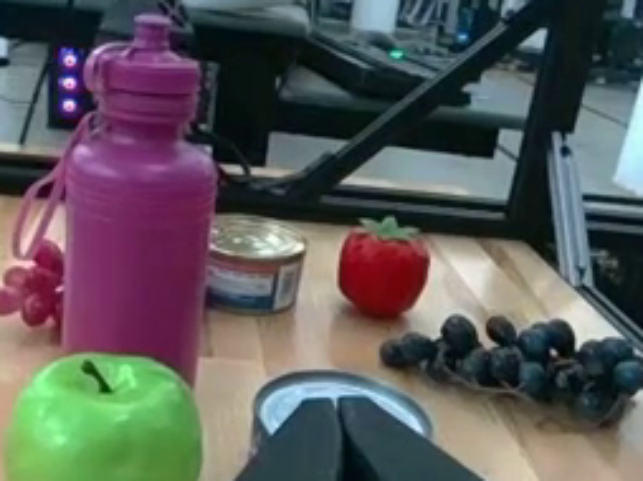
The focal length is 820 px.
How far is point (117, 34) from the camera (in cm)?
68.0
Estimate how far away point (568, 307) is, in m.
0.656
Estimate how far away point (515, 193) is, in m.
0.803
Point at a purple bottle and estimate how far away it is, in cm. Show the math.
Pixel: (140, 175)
Edge pixels: (66, 188), (212, 204)
Span in pixels = sqrt((212 - 66)^2 + (204 - 188)^2) = 147 px
Actual span: about 7.0 cm
Depth = focal length * actual span / span in pixels = 820 * 7.0 / 147 = 39.0 cm
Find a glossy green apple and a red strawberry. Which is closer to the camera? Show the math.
Glossy green apple: pixel (99, 441), depth: about 29.9 cm
Red strawberry: pixel (383, 254), depth: about 56.2 cm
Compare the depths: 29.9 < 56.2
Closer to the camera: glossy green apple
